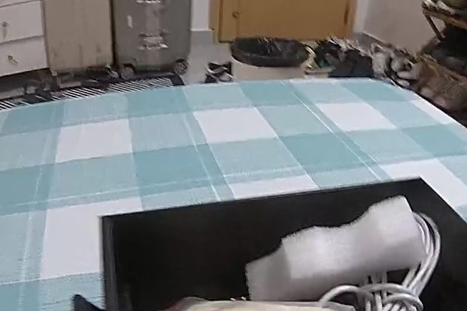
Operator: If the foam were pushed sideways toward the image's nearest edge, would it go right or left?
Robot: right
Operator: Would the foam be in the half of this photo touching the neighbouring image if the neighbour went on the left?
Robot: no
